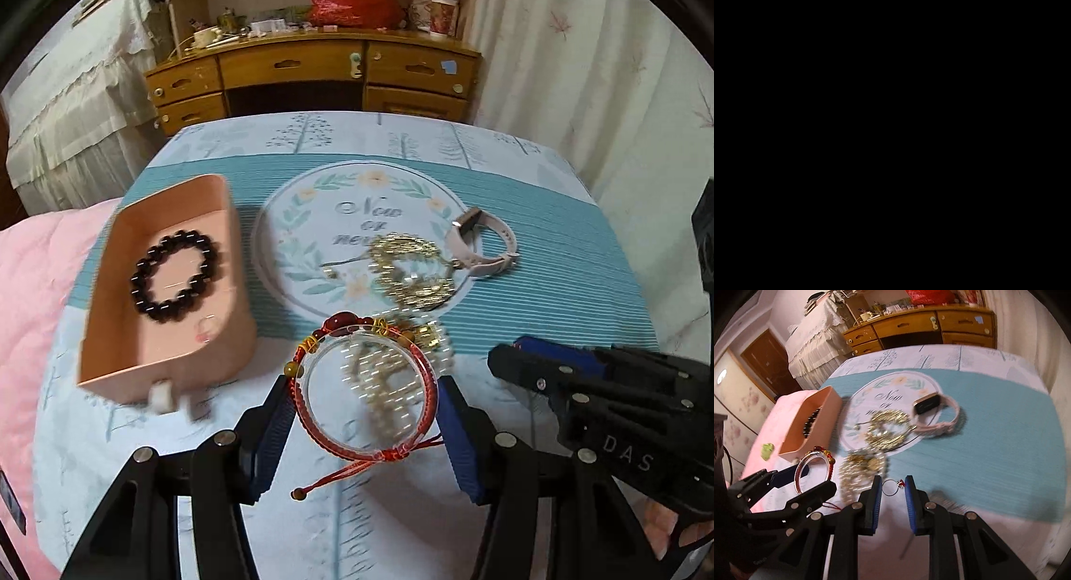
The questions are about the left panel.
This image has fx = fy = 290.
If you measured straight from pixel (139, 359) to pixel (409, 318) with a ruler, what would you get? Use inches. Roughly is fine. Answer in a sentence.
Pixel (139, 359) and pixel (409, 318) are 8 in apart.
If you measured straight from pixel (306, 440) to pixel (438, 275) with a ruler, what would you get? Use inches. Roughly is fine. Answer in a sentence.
Pixel (306, 440) and pixel (438, 275) are 6 in apart.
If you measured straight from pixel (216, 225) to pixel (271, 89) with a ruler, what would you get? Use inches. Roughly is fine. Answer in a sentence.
Pixel (216, 225) and pixel (271, 89) are 33 in apart.
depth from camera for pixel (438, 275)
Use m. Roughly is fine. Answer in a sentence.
In camera coordinates, pixel (438, 275) has a depth of 0.22 m.
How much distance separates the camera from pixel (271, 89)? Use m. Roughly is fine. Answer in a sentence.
The z-distance from the camera to pixel (271, 89) is 0.80 m.
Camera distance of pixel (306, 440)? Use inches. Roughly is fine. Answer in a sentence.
In camera coordinates, pixel (306, 440) has a depth of 6 in.
